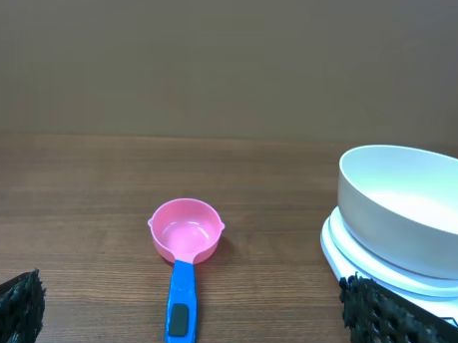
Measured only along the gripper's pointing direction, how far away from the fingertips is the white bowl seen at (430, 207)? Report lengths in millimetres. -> 236 mm
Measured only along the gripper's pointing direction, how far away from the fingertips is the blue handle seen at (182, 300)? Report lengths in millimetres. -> 129 mm
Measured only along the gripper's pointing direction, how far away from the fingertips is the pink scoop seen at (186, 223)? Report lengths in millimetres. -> 238 mm
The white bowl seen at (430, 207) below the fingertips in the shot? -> nope
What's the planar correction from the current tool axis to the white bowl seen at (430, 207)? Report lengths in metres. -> 0.256 m to the right, 0.114 m down
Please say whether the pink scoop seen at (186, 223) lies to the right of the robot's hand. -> nope
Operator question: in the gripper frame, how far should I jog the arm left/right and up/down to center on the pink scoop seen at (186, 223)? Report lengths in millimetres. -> 17 mm to the left, 137 mm down
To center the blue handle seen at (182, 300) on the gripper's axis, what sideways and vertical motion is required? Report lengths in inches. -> 0.6 in to the left, 5.5 in down
